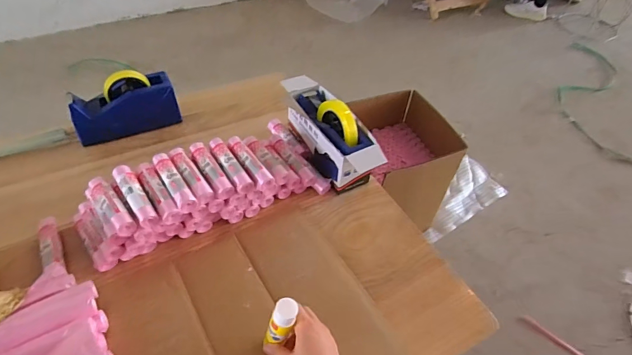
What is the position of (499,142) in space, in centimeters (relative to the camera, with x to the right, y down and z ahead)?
(74.9, -14.2, 159.6)

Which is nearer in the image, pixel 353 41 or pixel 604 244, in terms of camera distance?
pixel 604 244

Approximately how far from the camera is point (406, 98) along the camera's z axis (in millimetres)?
1254

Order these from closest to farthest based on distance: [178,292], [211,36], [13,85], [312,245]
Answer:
[178,292] < [312,245] < [13,85] < [211,36]

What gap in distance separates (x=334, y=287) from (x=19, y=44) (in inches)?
79.51

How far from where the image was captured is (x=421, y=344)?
57.1cm

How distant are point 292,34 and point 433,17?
958 mm

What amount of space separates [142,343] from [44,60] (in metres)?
1.823

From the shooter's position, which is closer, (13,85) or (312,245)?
(312,245)

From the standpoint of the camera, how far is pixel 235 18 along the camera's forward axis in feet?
7.364

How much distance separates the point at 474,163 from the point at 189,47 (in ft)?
4.843

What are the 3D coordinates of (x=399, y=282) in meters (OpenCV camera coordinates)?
(0.133, 0.169, 0.628)

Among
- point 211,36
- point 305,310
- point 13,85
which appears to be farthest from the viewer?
point 211,36

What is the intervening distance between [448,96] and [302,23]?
989mm

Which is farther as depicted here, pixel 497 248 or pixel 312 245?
pixel 497 248

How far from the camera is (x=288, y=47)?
2.084 metres

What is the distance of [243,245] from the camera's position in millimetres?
660

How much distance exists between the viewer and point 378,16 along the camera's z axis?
2493 mm

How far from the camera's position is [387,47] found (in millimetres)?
2208

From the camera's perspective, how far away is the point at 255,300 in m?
0.591

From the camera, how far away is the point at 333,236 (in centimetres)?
69.0

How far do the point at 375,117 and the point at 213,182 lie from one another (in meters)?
0.704

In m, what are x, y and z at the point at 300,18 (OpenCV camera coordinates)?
(-0.091, -0.950, 2.330)
